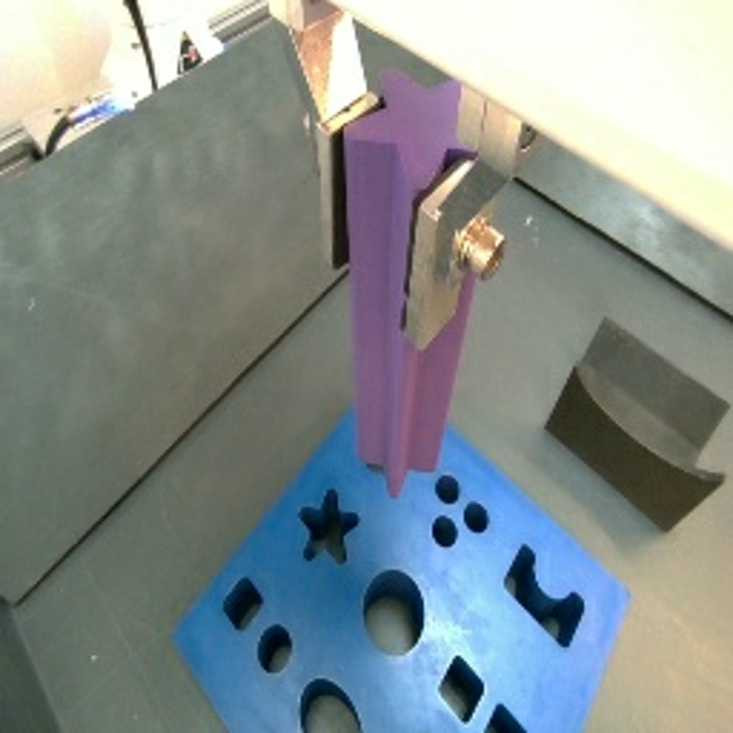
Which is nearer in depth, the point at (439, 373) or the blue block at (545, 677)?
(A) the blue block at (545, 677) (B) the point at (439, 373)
(B)
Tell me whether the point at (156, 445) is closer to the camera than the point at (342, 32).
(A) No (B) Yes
(A)
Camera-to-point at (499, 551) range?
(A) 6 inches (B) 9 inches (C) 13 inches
(C)
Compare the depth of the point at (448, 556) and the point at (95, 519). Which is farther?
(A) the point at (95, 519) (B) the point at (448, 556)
(A)
